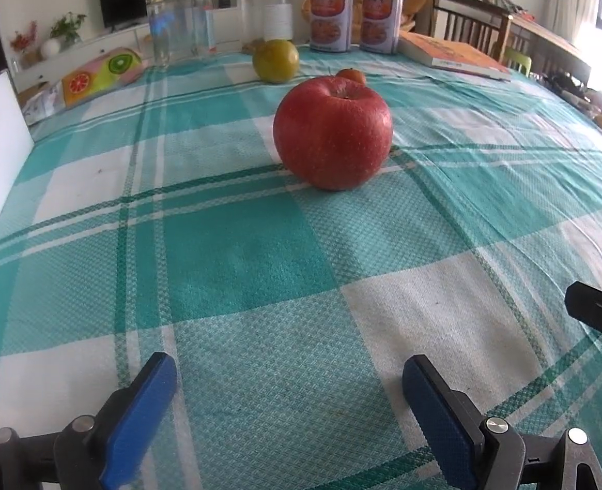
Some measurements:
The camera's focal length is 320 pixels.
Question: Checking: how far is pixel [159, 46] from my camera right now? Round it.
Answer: Its depth is about 35 cm.

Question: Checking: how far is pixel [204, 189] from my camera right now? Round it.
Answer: Its depth is about 18 cm.

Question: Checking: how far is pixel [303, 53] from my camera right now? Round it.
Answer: Its depth is about 41 cm.

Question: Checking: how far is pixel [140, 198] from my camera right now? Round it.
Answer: Its depth is about 18 cm.

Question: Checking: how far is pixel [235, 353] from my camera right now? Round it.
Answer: Its depth is about 12 cm.

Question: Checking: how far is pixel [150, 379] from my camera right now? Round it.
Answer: Its depth is about 9 cm.

